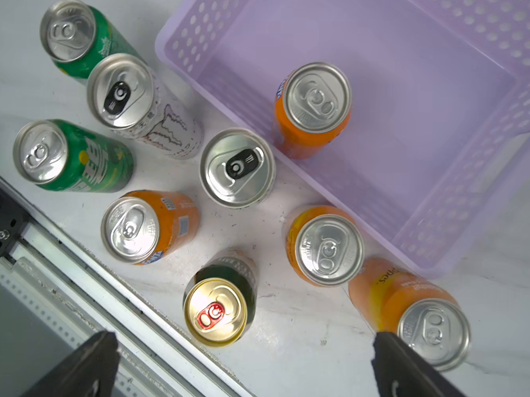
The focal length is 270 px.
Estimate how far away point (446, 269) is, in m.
0.234
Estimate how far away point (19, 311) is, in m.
0.363
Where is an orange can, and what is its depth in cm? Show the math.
Pixel: (151, 222)
Edges: (130, 192), (168, 254)
Apparent span = sqrt((168 - 130)^2 + (254 - 192)^2) = 73 px
Actual span ≈ 6.2 cm
Distance = focal length * actual span / apparent span = 270 * 6.2 / 73 = 22.9 cm
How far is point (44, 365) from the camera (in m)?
0.358
